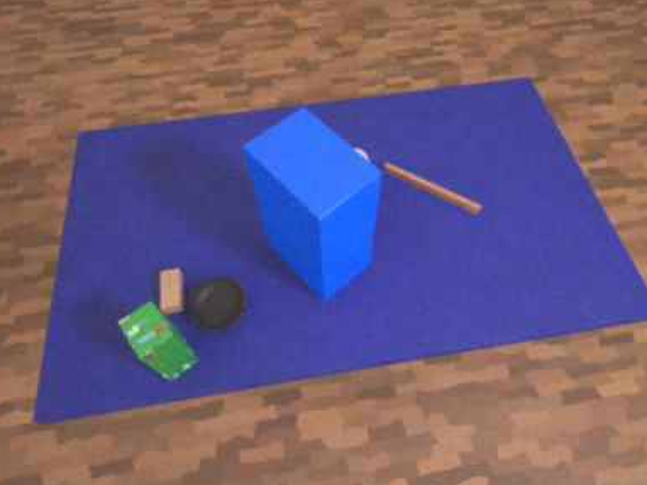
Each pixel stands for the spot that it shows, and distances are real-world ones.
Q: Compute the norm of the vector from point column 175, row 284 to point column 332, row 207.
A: approximately 32.5 cm
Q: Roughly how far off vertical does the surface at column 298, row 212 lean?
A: approximately 1 degree
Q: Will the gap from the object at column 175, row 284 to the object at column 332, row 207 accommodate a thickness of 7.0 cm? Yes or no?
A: yes
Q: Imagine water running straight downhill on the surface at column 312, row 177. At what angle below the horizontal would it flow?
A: approximately 0 degrees
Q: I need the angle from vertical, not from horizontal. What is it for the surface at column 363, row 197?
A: approximately 1 degree
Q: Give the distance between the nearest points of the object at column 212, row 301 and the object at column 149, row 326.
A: approximately 2.5 cm
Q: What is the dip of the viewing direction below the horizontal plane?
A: approximately 60 degrees
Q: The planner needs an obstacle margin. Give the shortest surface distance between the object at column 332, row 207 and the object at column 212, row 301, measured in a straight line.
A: approximately 8.1 cm
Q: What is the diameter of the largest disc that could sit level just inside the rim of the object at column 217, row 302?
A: approximately 8.4 cm
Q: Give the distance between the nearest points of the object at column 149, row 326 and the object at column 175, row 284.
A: approximately 3.1 cm
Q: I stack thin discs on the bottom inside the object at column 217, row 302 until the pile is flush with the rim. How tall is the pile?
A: approximately 2.0 cm
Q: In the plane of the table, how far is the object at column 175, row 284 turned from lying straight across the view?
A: approximately 80 degrees
